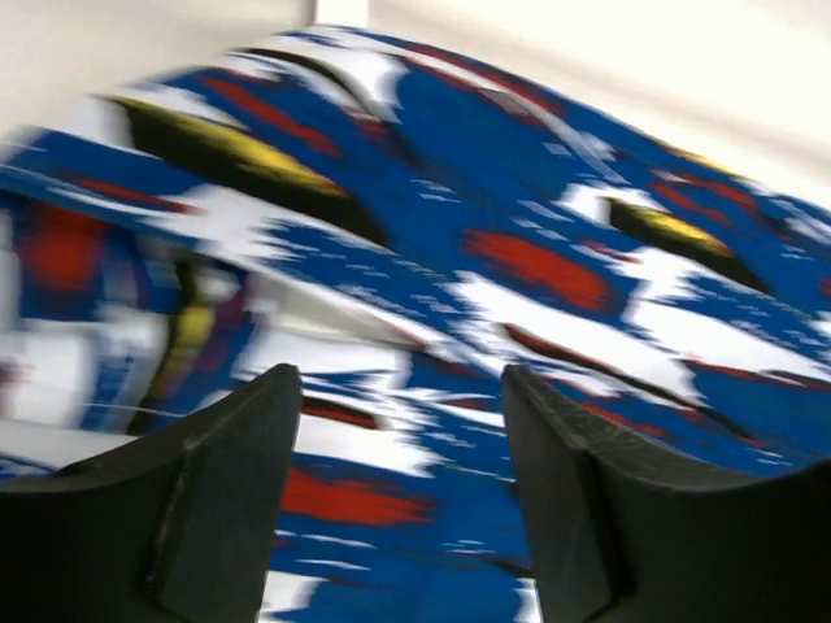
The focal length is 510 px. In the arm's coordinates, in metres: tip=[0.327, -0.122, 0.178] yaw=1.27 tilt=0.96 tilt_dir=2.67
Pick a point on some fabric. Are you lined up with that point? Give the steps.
Fabric: at (429, 162)
Where the gripper would land if it went straight down: (350, 358)
Gap right in the picture ≈ 0.045 m
Gap up in the picture ≈ 0.115 m
Picture right, in the arm's axes = (cos(yaw), sin(yaw)) = (cos(1.27), sin(1.27)) = (0.296, 0.955)
Picture up, in the arm's axes = (-sin(yaw), cos(yaw)) = (-0.955, 0.296)
Move = gap right · picture right + gap up · picture up = 0.045 · (0.296, 0.955) + 0.115 · (-0.955, 0.296) = (-0.097, 0.077) m
Goal = tip + move = (0.327, -0.122) + (-0.097, 0.077) = (0.230, -0.045) m
Length of the move = √((-0.097)² + 0.077²) = 0.124 m
Lined up (within 0.02 m)? 0.124 ≥ 0.02, so no
